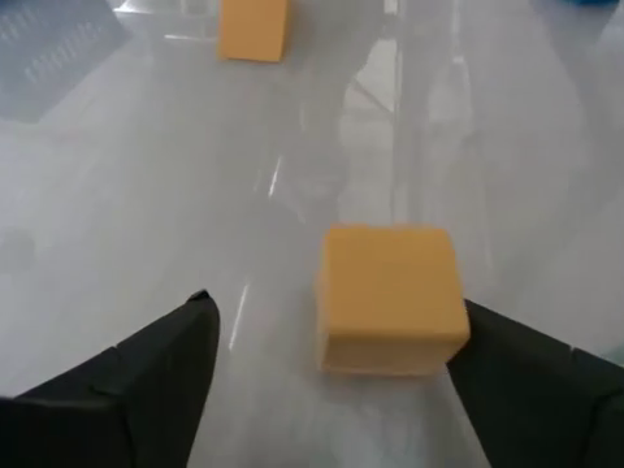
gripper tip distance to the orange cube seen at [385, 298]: 22mm.
